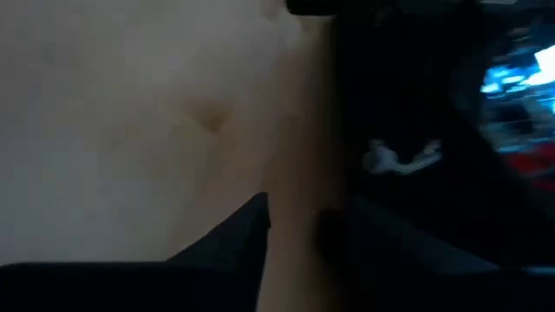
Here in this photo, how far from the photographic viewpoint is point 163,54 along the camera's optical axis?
196 mm

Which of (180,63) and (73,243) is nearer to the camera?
(73,243)

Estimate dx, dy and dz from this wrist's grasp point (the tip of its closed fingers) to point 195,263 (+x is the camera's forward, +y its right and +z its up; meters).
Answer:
(-0.052, -0.028, -0.003)

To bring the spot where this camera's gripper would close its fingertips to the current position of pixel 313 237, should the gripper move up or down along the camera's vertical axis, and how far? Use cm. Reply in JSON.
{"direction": "down", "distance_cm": 4.6}

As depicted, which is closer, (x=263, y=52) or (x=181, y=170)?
(x=181, y=170)

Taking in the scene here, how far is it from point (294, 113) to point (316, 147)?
39 millimetres

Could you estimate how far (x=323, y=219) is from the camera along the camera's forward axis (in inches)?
9.66

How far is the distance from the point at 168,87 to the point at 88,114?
54 millimetres

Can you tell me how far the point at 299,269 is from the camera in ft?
0.691

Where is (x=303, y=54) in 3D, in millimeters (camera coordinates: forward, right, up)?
(312, 26, 115)

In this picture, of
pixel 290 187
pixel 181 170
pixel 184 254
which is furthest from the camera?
pixel 290 187

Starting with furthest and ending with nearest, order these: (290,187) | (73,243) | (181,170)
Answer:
(290,187)
(181,170)
(73,243)

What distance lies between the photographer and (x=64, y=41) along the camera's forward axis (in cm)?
15.6

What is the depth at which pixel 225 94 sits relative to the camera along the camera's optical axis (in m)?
0.220

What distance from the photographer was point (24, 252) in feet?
0.381

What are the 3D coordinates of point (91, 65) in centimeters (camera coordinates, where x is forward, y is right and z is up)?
(16.1, -10.9, 5.3)

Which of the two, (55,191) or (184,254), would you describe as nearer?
(184,254)

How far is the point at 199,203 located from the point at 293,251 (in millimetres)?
83

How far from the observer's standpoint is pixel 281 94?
0.265 m

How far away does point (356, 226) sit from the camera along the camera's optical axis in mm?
92

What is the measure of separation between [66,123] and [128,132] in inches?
1.15

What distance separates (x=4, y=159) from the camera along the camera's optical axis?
0.122 meters

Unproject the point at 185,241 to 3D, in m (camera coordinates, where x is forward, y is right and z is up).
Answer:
(0.162, -0.054, -0.048)

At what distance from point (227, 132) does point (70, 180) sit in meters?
0.102

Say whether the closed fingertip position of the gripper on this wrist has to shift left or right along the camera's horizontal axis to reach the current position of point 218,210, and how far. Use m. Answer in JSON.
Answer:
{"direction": "left", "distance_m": 0.050}

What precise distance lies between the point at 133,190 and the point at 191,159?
0.133ft

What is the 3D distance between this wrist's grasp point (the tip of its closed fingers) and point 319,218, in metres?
0.140
